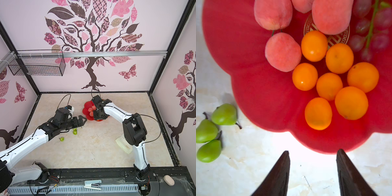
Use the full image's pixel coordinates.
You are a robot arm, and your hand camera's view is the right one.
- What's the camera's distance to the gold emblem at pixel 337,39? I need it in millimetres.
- 130 mm from the camera.
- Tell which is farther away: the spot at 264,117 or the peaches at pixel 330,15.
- That would be the spot at 264,117.
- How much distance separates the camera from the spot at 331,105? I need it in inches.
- That's 4.9 in.
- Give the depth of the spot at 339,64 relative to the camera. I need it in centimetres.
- 11.4 cm, roughly.
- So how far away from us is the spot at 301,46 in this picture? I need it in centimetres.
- That's 12.9 cm.
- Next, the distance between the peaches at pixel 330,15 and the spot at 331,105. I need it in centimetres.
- It comes to 8.9 cm.
